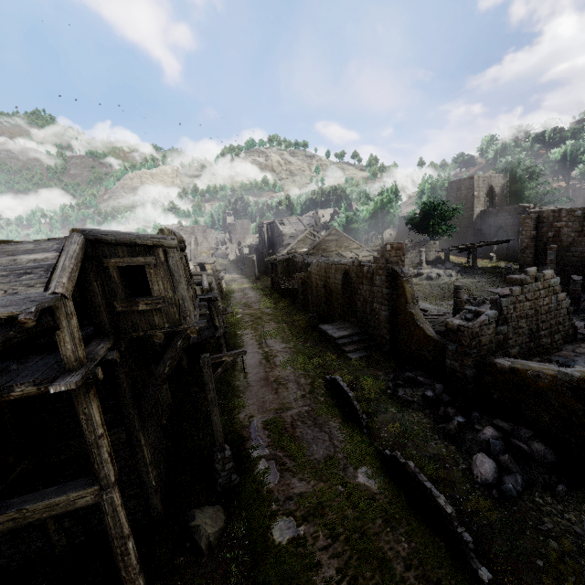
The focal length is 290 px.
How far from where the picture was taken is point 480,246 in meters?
32.2

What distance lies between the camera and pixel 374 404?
1386cm

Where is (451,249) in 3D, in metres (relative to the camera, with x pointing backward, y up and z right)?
(-32.00, 4.65, 17.35)

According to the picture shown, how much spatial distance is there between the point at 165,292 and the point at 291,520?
7811mm

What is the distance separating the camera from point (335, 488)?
379 inches

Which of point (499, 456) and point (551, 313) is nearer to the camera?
point (499, 456)

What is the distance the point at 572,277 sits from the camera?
64.9ft

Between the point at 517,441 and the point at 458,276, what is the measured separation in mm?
22857

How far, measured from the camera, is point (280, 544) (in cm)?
827

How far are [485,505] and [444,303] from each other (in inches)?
734

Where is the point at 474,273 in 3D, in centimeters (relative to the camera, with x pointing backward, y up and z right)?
(-3050, 195, 1901)

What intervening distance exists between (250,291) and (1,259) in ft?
123

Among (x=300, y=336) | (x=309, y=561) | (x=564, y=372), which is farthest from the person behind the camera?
(x=300, y=336)

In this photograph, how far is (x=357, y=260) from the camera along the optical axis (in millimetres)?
19891

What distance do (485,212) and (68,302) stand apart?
45218 millimetres

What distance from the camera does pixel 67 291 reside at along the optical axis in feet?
20.1

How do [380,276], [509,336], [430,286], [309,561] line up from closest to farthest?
[309,561]
[509,336]
[380,276]
[430,286]

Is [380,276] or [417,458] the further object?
[380,276]

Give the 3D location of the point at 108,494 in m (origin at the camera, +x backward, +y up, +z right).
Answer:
(-6.70, -4.61, -4.22)

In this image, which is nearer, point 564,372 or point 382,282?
point 564,372

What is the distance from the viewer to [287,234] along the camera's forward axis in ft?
172

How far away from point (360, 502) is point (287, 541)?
2.46 m

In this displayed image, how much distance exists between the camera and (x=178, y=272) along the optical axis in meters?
8.70
